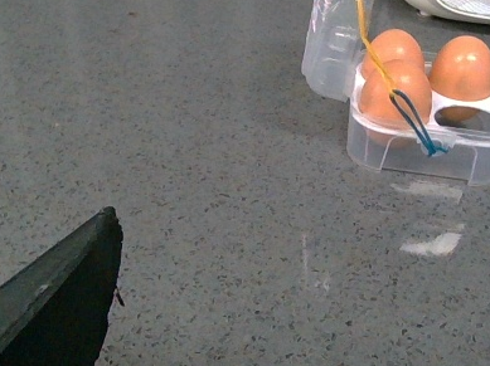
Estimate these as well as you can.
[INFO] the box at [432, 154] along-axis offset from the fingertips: 6.4 inches.
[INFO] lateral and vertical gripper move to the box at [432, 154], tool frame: Right by 3.1 inches, then down by 3.6 inches.
